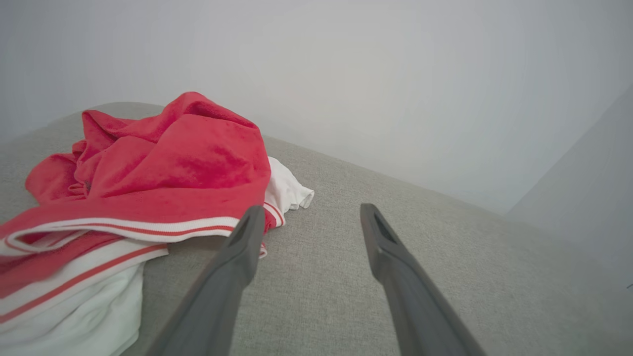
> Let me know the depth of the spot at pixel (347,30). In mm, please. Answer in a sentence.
The spot at pixel (347,30) appears at a camera distance of 472 millimeters.
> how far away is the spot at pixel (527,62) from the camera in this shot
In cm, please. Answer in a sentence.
In this image, the depth of the spot at pixel (527,62) is roughly 49.5 centimeters.
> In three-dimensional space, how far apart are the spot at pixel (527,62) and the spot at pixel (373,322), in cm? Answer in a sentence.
The direct distance between the spot at pixel (527,62) and the spot at pixel (373,322) works out to 61.1 centimeters.
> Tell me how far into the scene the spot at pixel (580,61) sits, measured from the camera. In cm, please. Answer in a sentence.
In this image, the depth of the spot at pixel (580,61) is roughly 49.1 centimeters.
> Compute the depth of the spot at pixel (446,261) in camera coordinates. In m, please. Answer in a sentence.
The spot at pixel (446,261) is at a depth of 0.286 meters.
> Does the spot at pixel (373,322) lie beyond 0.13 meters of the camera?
yes
